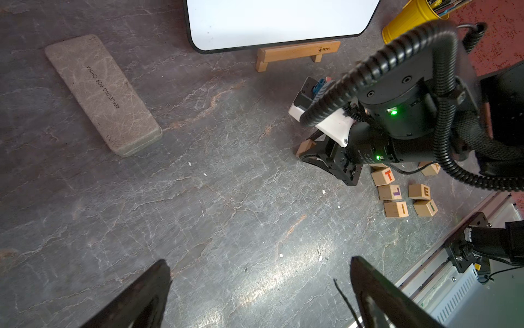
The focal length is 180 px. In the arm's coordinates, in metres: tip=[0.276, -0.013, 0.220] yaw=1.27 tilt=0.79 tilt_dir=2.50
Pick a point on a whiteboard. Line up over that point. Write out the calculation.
Whiteboard: pixel (226, 24)
Where the gripper would land: (218, 232)
Gap right in the picture ≈ -0.011 m, ignoring height (the point only appears right of the landing spot because of the viewpoint)
Gap up in the picture ≈ 0.286 m
Picture right, in the arm's axes = (cos(yaw), sin(yaw)) = (cos(1.27), sin(1.27)) = (0.296, 0.955)
Picture up, in the arm's axes = (-sin(yaw), cos(yaw)) = (-0.955, 0.296)
Move = gap right * picture right + gap up * picture up = -0.011 * (0.296, 0.955) + 0.286 * (-0.955, 0.296) = (-0.276, 0.074) m
Goal = tip + move = (0.276, -0.013) + (-0.276, 0.074) = (0.000, 0.061) m
Distance to move = sqrt((-0.276)^2 + 0.074^2) = 0.286 m
Lined up already (within 0.02 m)? 0.286 >= 0.02, so no
